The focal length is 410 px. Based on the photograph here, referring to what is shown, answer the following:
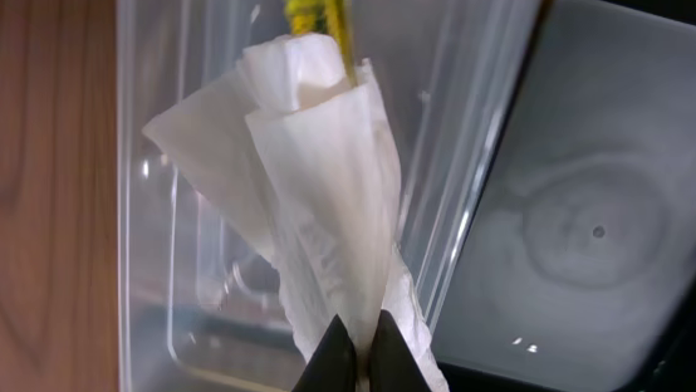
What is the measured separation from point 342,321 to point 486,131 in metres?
0.179

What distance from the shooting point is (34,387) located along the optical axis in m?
0.339

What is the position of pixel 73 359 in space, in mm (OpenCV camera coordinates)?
(-218, 130, 326)

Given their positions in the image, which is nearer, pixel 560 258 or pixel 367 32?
pixel 367 32

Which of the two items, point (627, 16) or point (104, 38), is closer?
point (627, 16)

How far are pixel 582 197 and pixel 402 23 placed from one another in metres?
0.148

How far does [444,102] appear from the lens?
0.230m

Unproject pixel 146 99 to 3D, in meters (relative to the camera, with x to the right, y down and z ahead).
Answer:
(-0.123, -0.059, 0.251)

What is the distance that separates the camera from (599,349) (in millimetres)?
273

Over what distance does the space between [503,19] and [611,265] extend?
16.7 centimetres

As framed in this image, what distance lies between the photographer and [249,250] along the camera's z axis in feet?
0.893

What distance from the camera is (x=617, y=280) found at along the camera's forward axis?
0.843ft

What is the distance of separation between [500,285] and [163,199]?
229 millimetres

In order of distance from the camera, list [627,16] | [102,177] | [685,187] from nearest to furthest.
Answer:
[627,16]
[685,187]
[102,177]

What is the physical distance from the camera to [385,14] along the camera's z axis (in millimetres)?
219

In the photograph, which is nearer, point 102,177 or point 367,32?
point 367,32

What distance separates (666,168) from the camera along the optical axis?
23.1 centimetres

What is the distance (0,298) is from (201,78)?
0.240 metres

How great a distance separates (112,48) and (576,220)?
298mm

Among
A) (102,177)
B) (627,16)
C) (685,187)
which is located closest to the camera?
(627,16)

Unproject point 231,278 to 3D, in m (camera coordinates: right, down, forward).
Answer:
(-0.079, 0.056, 0.280)

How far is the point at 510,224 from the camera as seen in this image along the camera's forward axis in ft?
0.824

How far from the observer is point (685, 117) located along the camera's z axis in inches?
8.73
